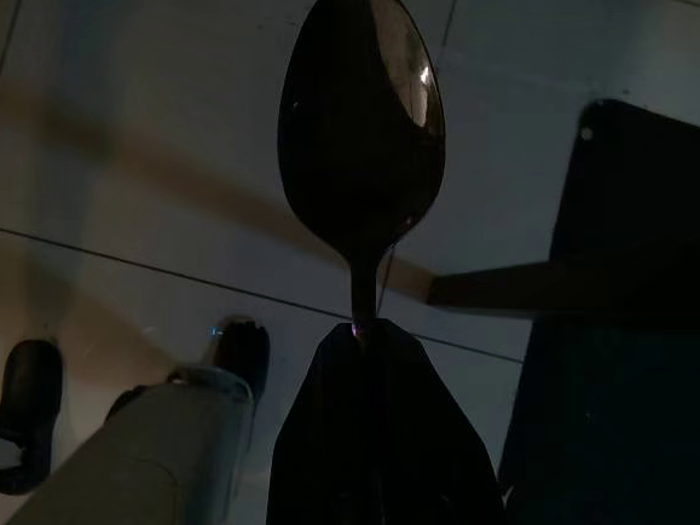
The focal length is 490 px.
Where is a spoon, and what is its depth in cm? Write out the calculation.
Location: (363, 119)
Endpoints: (279, 164), (444, 164)
Apparent span = 444 − 279 = 165 px
True span ≈ 3.8 cm
Distance = focal length × true span / apparent span = 490 × 3.8 / 165 = 11.3 cm
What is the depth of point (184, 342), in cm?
64.9
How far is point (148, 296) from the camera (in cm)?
64.8
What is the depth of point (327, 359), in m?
0.093
